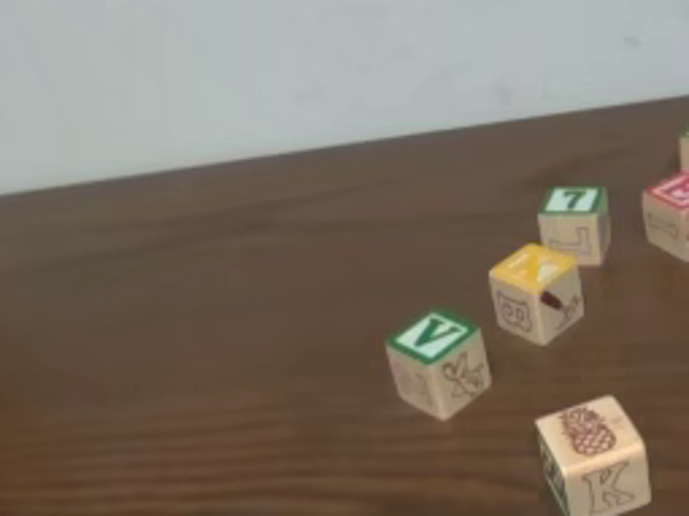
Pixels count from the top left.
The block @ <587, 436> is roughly 34 millimeters across.
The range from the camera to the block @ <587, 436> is 302 millimeters.
